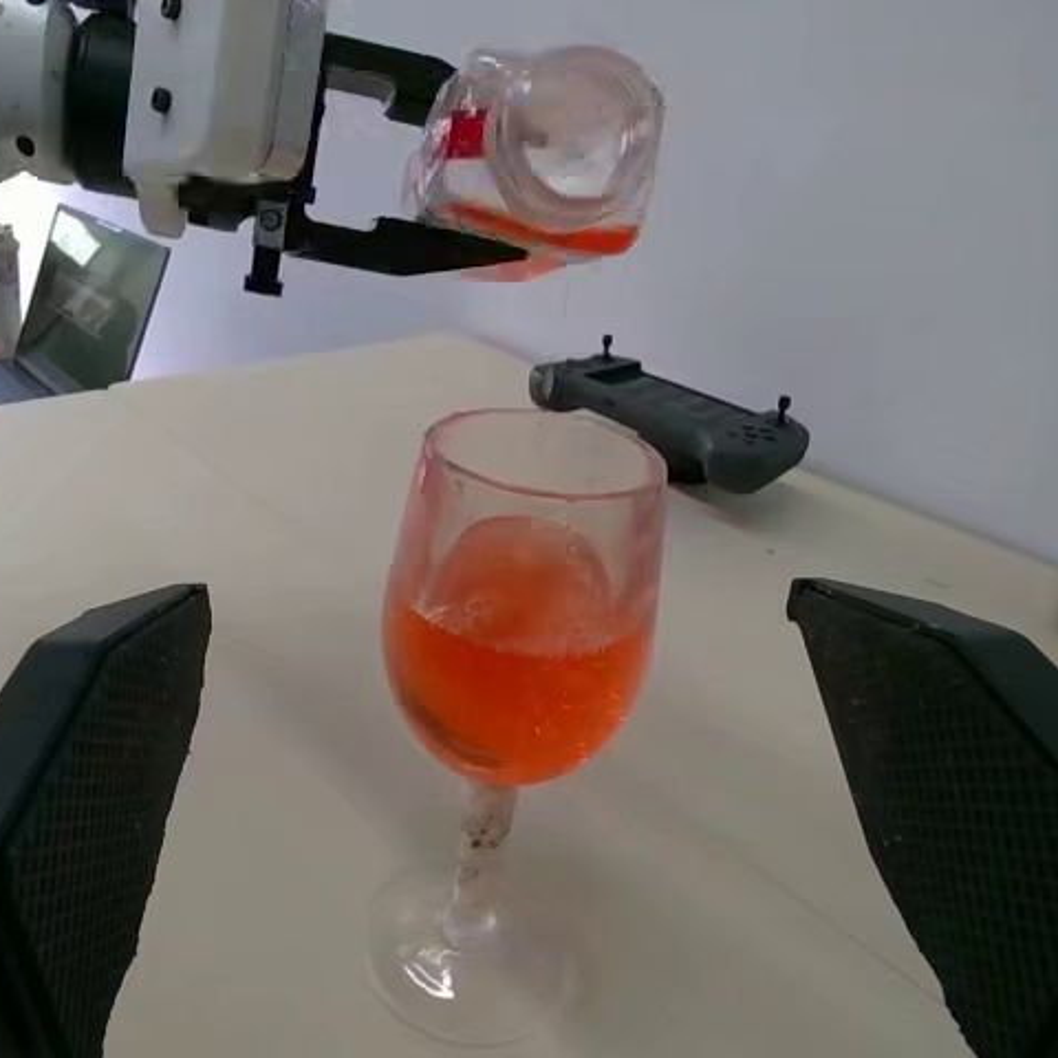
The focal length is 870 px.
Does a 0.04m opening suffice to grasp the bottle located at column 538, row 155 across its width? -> no
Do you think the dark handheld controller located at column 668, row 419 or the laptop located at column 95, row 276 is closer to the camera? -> the dark handheld controller
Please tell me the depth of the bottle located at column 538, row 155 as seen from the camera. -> 23.6cm
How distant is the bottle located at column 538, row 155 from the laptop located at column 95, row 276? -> 95.4cm
